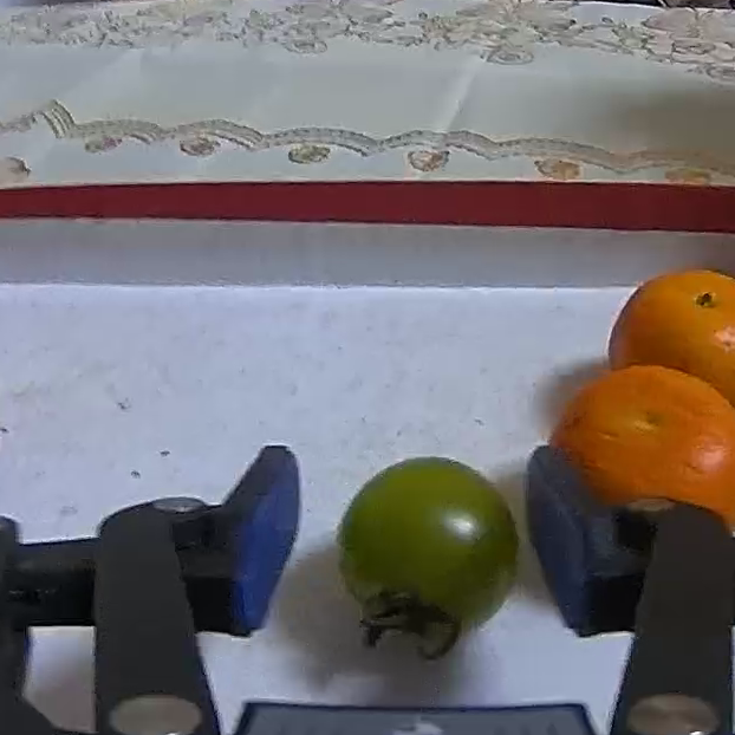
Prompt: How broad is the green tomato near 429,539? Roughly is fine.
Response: It's about 28 millimeters across.

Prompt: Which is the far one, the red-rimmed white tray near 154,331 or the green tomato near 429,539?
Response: The more distant is the red-rimmed white tray.

